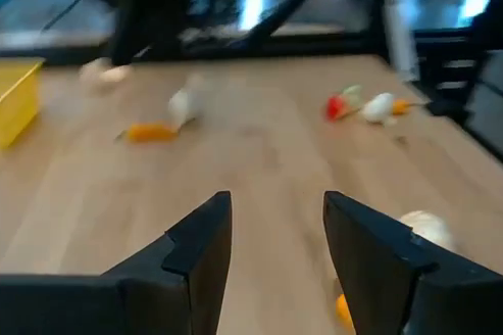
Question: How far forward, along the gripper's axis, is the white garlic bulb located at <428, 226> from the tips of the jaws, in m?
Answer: 0.099 metres

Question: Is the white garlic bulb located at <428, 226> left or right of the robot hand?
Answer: right

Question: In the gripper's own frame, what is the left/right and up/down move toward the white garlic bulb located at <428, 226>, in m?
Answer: 0.113 metres right, 0.068 metres down

